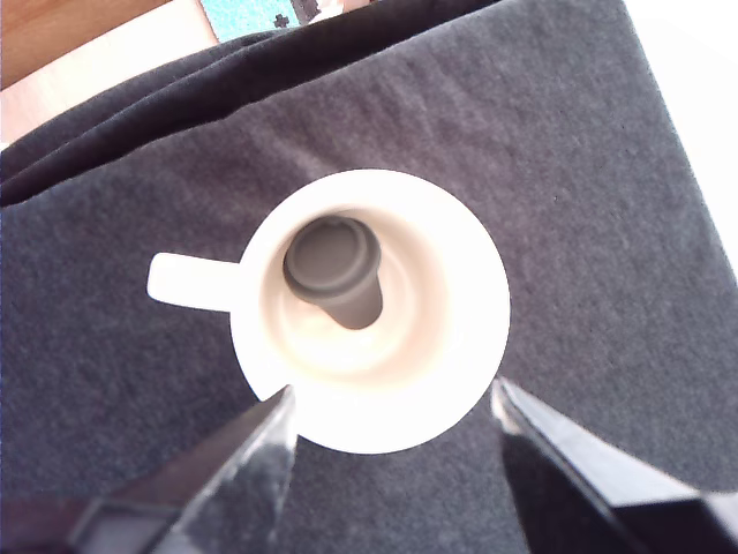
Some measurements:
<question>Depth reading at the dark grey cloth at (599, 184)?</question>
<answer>9.8 inches</answer>
